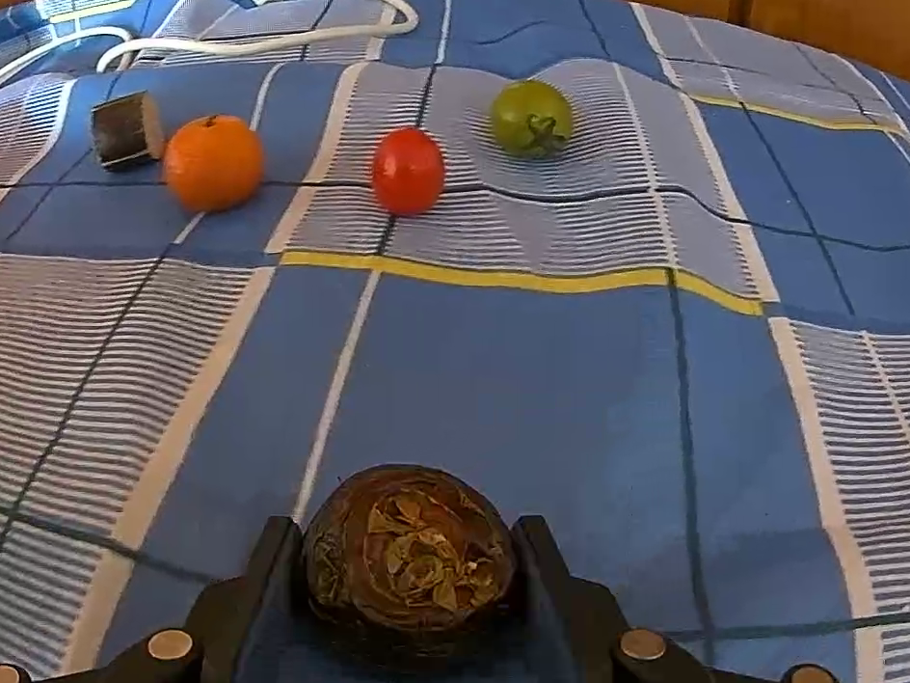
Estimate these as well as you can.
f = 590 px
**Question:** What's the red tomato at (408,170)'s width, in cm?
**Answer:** 2.4cm

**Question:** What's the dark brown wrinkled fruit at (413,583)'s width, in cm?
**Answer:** 4.0cm

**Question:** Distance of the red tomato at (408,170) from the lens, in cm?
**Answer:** 18.8cm

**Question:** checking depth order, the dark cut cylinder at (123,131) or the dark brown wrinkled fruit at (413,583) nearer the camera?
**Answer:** the dark brown wrinkled fruit

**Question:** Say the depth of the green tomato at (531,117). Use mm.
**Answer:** 204mm

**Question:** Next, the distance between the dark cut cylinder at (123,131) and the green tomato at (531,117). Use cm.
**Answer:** 17.0cm

